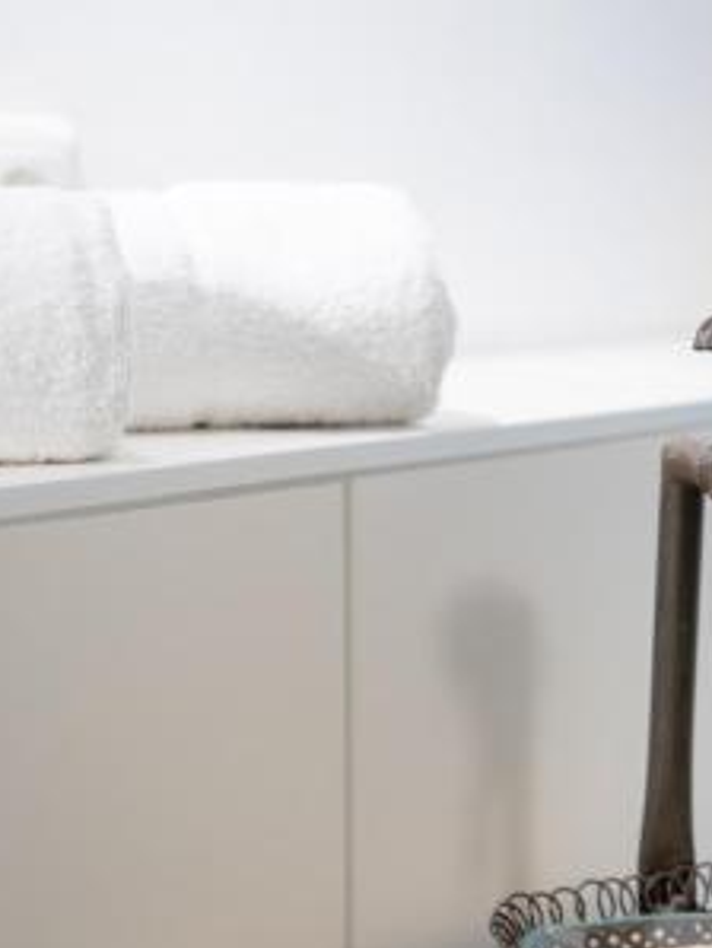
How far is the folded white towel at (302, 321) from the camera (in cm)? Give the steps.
Edge pixels: (128, 306), (454, 306)
Real span ≈ 15.7 cm
Apparent span = 454 − 128 = 326 px
Focal length ≈ 2490 px
Distance from the camera = focal length × real span / apparent span = 2490 × 15.7 / 326 = 119.9 cm
